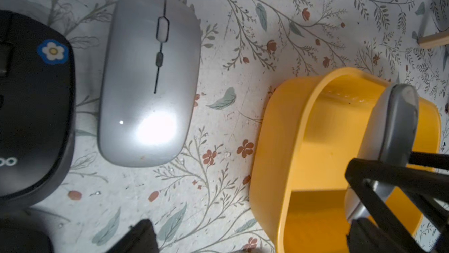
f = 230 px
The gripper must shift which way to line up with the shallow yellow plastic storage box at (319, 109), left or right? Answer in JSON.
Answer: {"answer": "right"}
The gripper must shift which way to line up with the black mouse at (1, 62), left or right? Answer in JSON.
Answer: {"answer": "left"}
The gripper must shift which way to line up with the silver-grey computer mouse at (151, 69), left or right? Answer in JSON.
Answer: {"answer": "left"}
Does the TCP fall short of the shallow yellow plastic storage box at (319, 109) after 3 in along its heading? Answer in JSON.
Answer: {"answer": true}
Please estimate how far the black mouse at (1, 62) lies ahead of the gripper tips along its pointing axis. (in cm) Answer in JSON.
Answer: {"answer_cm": 4.0}
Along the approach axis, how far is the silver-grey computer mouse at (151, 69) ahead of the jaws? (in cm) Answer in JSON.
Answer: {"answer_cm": 7.3}
